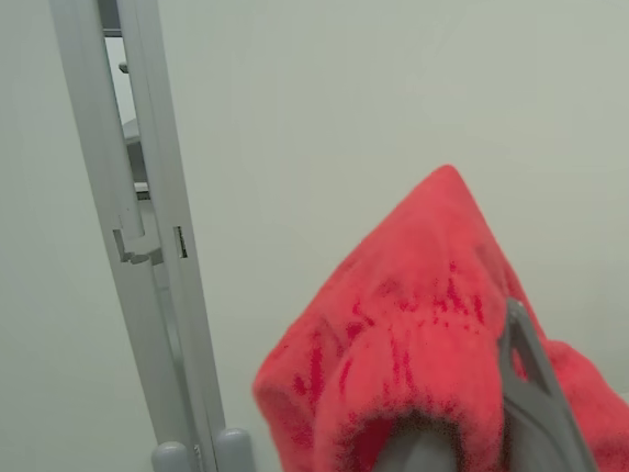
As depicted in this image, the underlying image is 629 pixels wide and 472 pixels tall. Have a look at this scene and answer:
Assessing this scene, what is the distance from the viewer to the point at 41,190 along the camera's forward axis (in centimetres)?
59.5

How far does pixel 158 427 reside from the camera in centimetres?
69.5

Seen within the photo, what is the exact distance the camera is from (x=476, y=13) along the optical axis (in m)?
0.60

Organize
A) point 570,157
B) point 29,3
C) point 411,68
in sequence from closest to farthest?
1. point 29,3
2. point 411,68
3. point 570,157

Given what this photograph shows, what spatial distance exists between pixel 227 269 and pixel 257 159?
0.418ft

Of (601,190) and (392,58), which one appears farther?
(601,190)

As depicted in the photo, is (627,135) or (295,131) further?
(627,135)

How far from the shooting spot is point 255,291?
2.156 feet

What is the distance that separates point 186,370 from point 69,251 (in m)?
0.18

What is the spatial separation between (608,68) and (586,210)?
192mm

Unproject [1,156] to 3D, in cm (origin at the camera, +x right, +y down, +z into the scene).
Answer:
(-27.7, -7.1, 58.1)

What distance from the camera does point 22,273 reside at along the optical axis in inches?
24.24

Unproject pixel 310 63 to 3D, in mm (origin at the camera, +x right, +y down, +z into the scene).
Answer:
(-2, -179, 590)

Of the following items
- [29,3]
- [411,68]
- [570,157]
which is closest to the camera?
[29,3]

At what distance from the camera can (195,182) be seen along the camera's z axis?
2.003 ft

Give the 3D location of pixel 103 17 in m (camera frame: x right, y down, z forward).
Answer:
(-0.184, -0.198, 0.562)

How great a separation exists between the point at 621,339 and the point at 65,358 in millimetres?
767

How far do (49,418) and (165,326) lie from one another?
15.8cm

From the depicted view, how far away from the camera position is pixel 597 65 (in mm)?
637

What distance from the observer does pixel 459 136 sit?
25.08 inches

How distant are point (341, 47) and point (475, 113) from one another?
0.567ft

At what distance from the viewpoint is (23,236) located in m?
0.61

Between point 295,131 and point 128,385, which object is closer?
point 295,131
